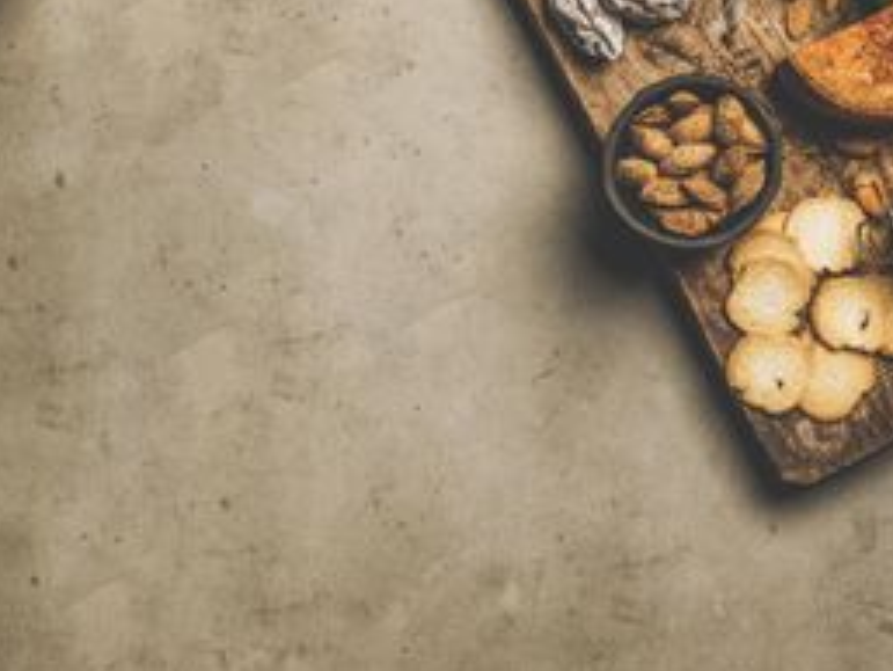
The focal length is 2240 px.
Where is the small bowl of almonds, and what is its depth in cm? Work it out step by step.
Location: (693, 161)
Edge pixels: (616, 210), (769, 109)
Span in the image = √((769 - 616)² + (210 - 109)²) = 183 px
True span ≈ 9.6 cm
Depth = focal length · true span / span in the image = 2240 · 9.6 / 183 = 117.5 cm
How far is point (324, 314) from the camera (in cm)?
123.1
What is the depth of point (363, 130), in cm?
124.1
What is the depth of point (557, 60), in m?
1.214
